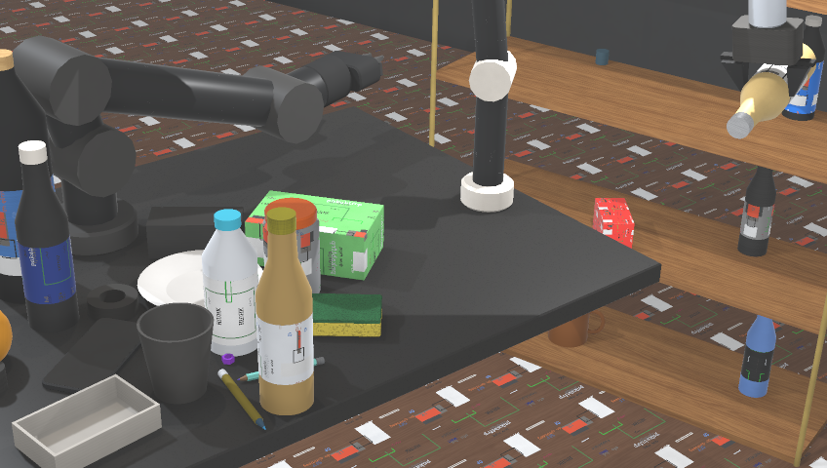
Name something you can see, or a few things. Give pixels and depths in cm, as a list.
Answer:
- pen (241, 398): 142.5 cm
- tray (87, 425): 138.6 cm

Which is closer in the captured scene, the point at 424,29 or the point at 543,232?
the point at 543,232

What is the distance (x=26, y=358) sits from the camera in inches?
59.19

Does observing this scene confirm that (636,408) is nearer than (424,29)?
Yes

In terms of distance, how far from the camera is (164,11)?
5058mm

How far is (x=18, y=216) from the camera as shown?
1497mm

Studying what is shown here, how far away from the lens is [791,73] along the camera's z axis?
169.0cm

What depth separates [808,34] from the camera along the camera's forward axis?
249.3 centimetres

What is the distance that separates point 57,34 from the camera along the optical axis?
15.719 feet

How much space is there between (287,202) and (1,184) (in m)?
0.339

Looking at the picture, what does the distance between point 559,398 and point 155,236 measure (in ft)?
4.297

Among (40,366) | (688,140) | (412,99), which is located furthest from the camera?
(412,99)

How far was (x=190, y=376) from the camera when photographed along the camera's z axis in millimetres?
1412

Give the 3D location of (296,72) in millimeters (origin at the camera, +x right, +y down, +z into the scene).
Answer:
(-173, -239, 1928)

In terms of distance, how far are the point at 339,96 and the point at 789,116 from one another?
40.87 inches

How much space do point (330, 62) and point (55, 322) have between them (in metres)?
0.628

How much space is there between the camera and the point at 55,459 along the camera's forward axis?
4.251ft

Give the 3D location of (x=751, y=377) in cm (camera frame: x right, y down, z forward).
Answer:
(71.7, 30.5, 275.8)
